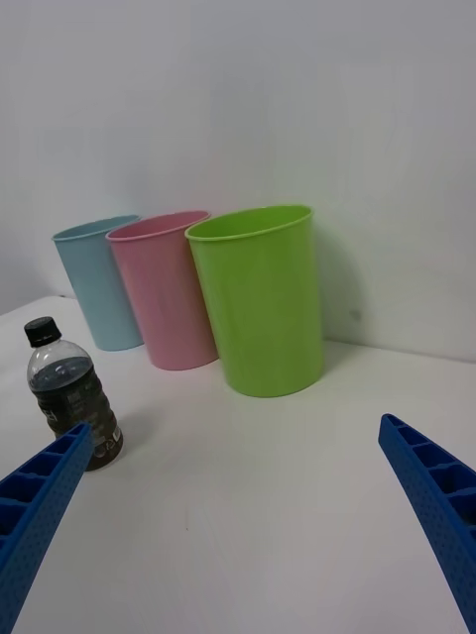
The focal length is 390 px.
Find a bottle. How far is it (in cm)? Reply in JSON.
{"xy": [64, 383], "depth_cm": 40.6}
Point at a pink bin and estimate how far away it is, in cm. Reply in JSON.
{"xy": [158, 269], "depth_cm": 54.9}
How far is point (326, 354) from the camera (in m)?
0.59
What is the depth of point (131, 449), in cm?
47.4
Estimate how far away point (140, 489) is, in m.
0.41
